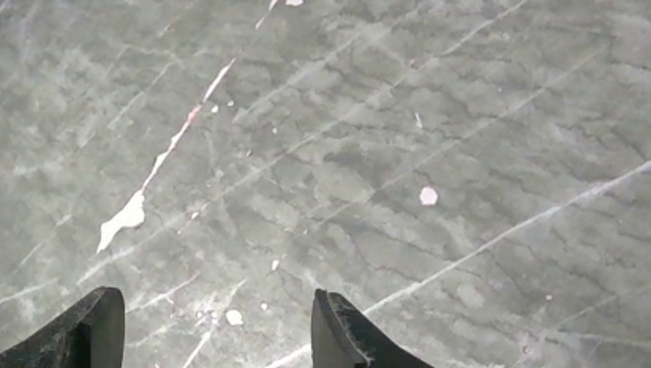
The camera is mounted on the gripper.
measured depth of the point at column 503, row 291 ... 9.5in
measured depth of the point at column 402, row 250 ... 10.2in
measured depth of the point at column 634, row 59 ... 9.5in
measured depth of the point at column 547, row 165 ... 9.6in
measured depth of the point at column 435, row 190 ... 10.2in
